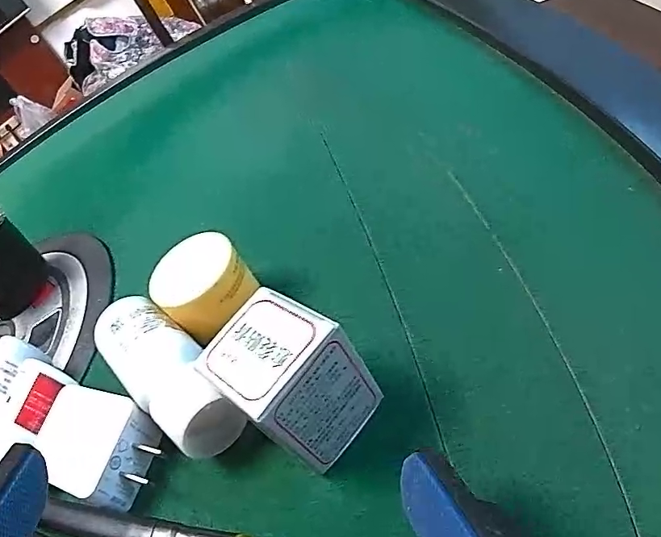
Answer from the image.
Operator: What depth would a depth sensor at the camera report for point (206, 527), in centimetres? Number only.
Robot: 14.9
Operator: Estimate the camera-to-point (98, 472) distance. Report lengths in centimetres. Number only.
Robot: 16.2
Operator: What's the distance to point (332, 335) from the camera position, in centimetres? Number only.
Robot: 13.9
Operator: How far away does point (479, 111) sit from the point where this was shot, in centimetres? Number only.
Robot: 26.6
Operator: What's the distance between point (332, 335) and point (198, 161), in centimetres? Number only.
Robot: 24.6
